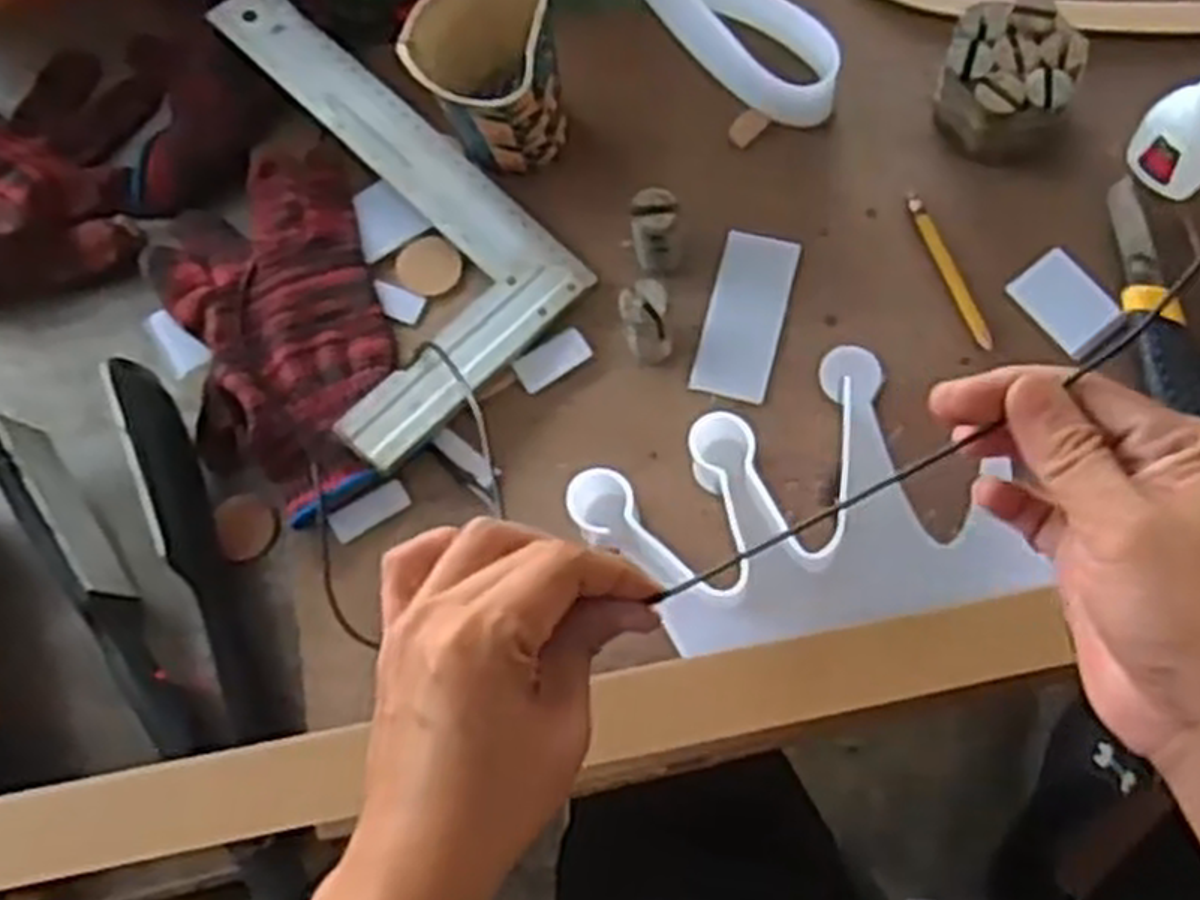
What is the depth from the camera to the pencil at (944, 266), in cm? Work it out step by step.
Edges: (910, 198), (990, 353)
Actual size parallel to the image plane ≈ 9.3 cm
Apparent size = √((990 − 910)² + (353 − 198)²) = 174 px
Focal length ≈ 1170 px
Depth = focal length × actual size ÷ apparent size = 1170 × 9.3 ÷ 174 = 62.5 cm
